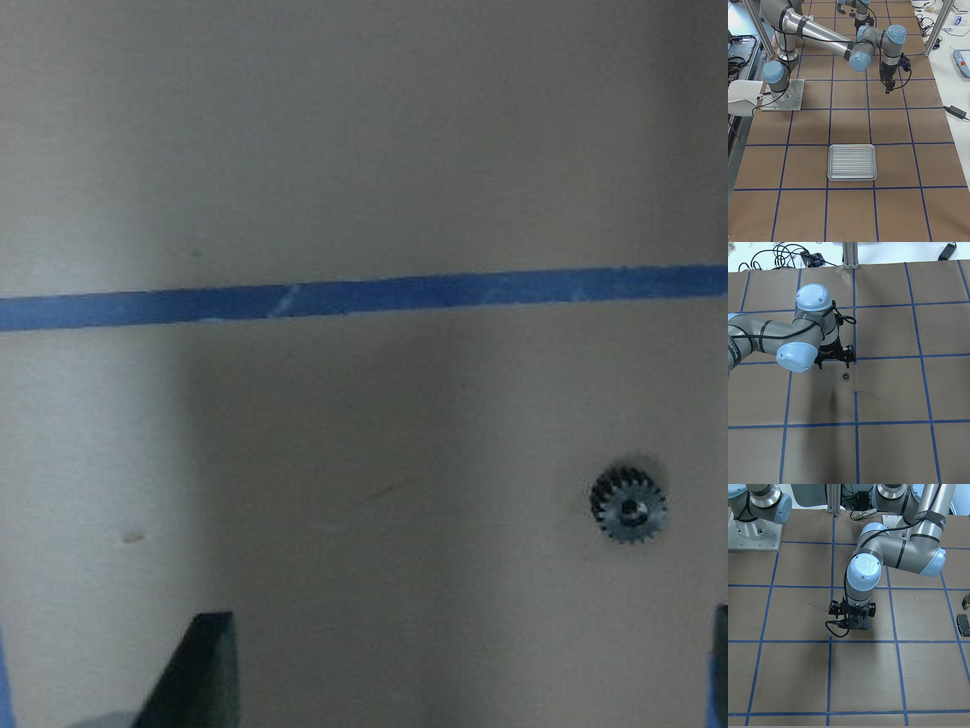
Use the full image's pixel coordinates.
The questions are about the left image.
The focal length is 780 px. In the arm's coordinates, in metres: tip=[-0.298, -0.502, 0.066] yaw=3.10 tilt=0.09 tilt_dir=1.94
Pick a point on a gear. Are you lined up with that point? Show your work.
Gear: pixel (627, 503)
Where the gripper would land: (440, 475)
Offset right in the picture ≈ 0.058 m
Offset up in the picture ≈ -0.010 m
Picture right, in the arm's axes = (cos(yaw), sin(yaw)) = (cos(3.10), sin(3.10)) = (-0.999, 0.042)
Picture up, in the arm's axes = (-sin(yaw), cos(yaw)) = (-0.042, -0.999)
Move = offset right * picture right + offset up * picture up = 0.058 * (-0.999, 0.042) + (-0.010) * (-0.042, -0.999) = (-0.058, 0.012) m
Target = tip + move = (-0.298, -0.502) + (-0.058, 0.012) = (-0.356, -0.490) m
Distance to move = sqrt((-0.058)^2 + 0.012^2) = 0.059 m
Lined up (within 0.02 m)? 0.059 >= 0.02, so no
